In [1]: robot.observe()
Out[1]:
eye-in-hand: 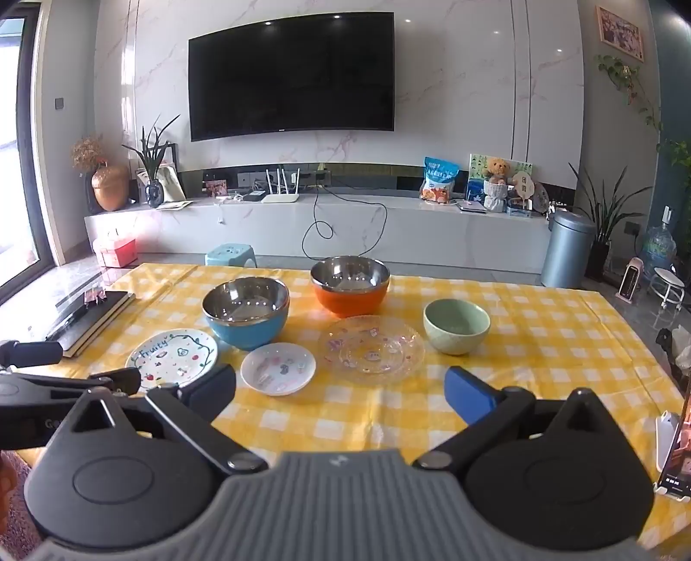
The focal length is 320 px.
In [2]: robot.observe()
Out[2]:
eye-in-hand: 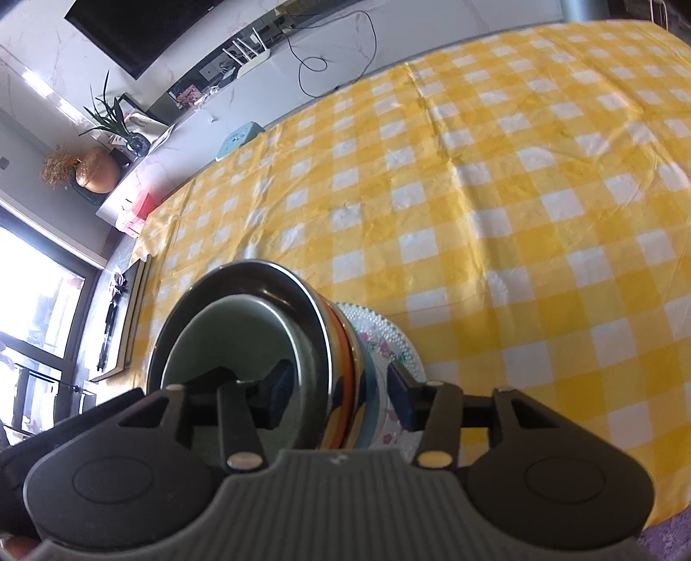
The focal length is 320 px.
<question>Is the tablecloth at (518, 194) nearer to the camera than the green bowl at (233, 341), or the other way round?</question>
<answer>the green bowl</answer>
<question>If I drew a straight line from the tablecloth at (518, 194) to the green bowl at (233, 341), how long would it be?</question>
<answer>about 0.8 feet</answer>
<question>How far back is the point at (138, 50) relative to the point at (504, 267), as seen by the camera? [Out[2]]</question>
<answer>about 2.9 feet</answer>
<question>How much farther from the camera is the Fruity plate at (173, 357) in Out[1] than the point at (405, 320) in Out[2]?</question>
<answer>0.6 feet</answer>
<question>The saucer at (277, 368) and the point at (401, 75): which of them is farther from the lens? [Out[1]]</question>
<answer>the point at (401, 75)</answer>
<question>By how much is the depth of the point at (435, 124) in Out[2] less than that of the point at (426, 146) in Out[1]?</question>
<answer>4.4 feet</answer>
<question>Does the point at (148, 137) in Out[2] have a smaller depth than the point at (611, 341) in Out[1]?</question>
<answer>no</answer>
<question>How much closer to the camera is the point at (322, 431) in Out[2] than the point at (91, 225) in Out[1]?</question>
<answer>6.0 feet</answer>
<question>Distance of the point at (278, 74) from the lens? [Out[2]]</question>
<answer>about 4.1 feet</answer>
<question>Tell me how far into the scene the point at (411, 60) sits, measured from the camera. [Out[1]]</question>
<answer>about 4.7 feet</answer>
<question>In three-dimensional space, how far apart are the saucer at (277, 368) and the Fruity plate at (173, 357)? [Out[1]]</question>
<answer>about 0.5 feet</answer>
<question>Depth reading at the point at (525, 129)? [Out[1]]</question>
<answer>about 4.9 feet</answer>
